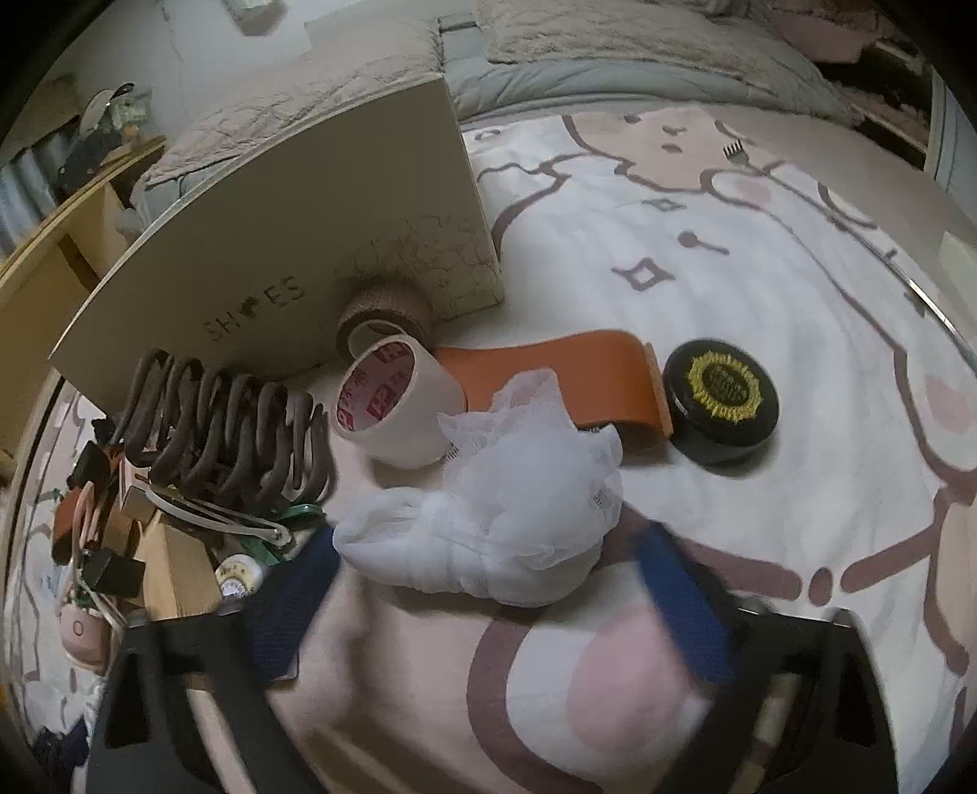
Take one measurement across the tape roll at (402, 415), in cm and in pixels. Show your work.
Actual size ≈ 4.1 cm
Edge pixels: (368, 454), (433, 356)
Size in the image = √((433 − 368)² + (454 − 356)²) = 118 px
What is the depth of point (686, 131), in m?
0.304
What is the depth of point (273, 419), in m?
0.140
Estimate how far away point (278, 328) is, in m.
0.164
